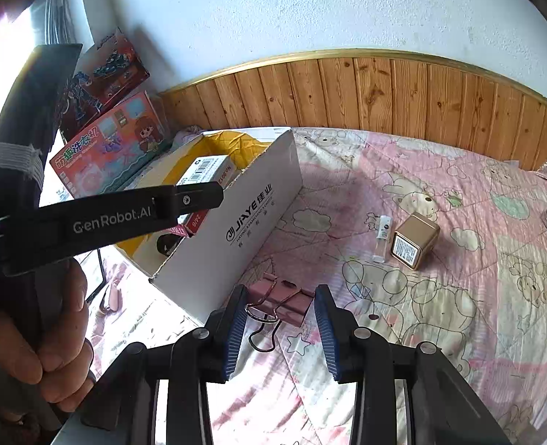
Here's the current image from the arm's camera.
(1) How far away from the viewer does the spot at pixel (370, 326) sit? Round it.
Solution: Roughly 22 centimetres from the viewpoint.
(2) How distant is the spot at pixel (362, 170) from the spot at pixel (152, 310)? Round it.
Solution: I'd say 45 centimetres.
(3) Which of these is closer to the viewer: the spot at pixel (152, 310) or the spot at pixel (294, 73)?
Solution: The spot at pixel (152, 310) is closer.
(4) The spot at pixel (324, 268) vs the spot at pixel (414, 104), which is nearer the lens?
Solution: The spot at pixel (324, 268) sits closer.
